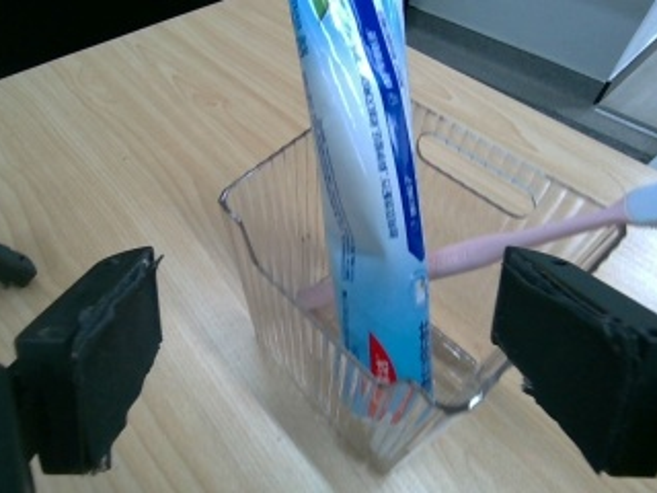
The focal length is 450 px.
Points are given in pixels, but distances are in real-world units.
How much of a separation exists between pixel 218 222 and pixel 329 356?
160mm

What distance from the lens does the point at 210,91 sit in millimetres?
390

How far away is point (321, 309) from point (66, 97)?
1.032 feet

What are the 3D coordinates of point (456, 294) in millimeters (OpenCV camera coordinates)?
(67, 25, 242)

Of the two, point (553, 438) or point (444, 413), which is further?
point (553, 438)

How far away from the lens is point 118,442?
8.08 inches

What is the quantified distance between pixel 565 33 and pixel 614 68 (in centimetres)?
17.7

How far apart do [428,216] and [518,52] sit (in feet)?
5.096

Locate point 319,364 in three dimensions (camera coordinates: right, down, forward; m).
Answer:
(-0.004, 0.047, 0.178)

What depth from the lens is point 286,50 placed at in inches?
17.21

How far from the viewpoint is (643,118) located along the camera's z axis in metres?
1.398

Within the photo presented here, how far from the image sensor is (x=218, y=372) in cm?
23.0

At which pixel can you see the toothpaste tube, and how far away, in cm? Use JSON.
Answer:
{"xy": [368, 194], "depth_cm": 16.1}

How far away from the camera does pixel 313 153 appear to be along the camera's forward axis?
0.624 feet

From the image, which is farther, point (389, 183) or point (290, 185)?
point (290, 185)

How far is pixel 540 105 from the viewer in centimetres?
142.4

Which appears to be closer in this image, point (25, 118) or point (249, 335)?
point (249, 335)

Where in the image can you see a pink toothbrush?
[520,239]

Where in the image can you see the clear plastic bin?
(286, 298)

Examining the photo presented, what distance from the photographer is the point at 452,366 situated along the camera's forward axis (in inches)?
9.46
